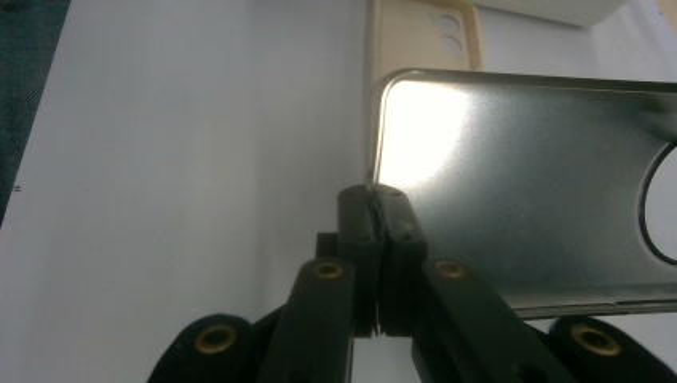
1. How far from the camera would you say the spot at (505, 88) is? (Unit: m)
0.090 meters
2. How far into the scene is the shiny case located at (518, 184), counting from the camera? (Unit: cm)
9.9 centimeters
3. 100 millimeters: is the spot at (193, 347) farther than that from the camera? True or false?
False
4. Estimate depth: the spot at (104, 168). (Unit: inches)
6.7 inches
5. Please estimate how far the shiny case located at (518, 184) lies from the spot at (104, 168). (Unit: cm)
18.2 centimeters
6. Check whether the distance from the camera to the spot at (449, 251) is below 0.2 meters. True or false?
True
